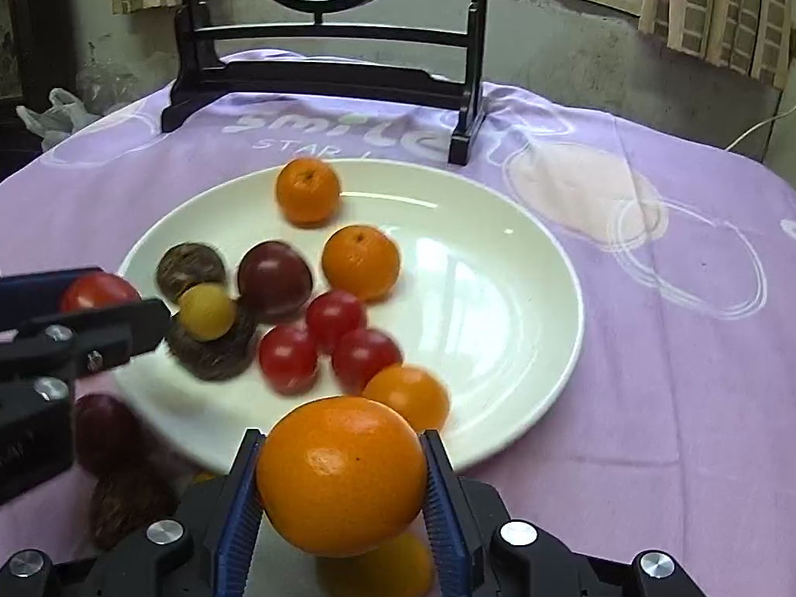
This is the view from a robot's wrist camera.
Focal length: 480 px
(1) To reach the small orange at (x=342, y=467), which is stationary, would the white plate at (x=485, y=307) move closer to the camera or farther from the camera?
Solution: closer
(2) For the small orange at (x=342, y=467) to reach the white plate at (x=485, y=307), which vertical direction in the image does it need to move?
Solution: up
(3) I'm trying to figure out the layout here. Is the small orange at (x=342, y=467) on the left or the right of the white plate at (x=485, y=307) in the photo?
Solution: left
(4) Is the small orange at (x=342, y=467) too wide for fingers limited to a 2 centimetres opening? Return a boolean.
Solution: true
